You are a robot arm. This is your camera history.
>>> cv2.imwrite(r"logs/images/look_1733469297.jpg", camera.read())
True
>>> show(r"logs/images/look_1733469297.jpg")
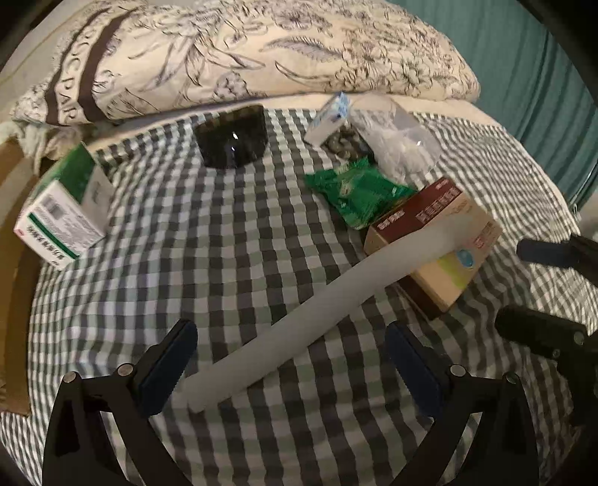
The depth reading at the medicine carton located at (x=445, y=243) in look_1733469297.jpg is 0.12 meters.
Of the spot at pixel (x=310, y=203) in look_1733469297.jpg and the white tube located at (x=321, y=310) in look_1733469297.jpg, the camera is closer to the white tube located at (x=321, y=310) in look_1733469297.jpg.
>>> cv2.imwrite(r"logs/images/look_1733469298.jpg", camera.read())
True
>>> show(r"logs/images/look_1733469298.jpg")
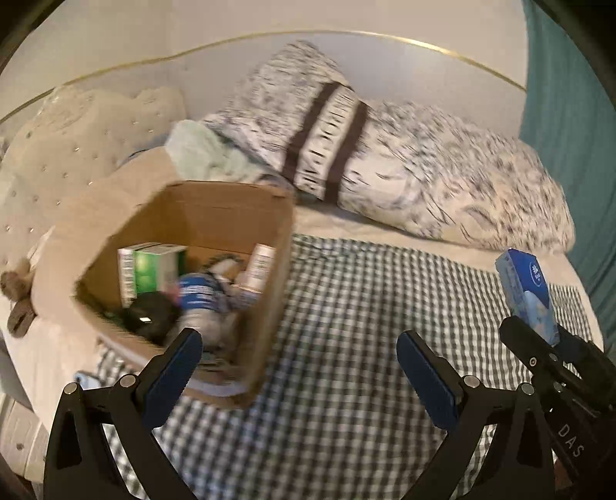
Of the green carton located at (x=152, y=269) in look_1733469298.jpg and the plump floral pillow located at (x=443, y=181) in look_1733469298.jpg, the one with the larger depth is the plump floral pillow.
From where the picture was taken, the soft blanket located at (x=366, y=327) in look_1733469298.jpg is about 0.34 meters away.
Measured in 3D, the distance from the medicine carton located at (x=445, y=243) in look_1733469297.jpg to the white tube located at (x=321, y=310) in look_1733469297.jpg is 0.09 meters.
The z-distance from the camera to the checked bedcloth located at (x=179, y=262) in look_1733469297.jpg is 0.15 meters.
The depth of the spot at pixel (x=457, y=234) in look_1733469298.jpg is 0.45 meters.
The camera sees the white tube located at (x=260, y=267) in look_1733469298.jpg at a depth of 0.27 meters.
